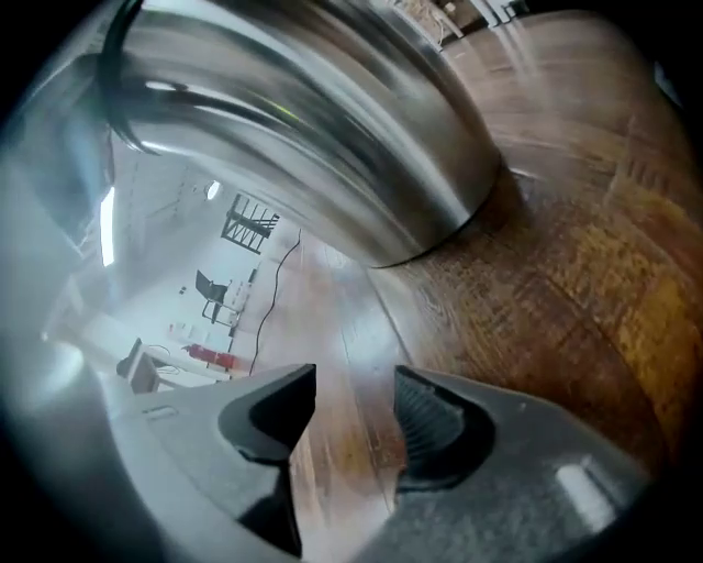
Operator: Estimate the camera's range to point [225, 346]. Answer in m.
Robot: That's 2.301 metres.
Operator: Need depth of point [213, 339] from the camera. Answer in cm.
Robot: Depth: 221.3 centimetres.
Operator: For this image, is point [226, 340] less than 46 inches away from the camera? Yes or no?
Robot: no
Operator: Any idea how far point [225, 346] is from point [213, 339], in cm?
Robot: It comes to 24.3 centimetres.
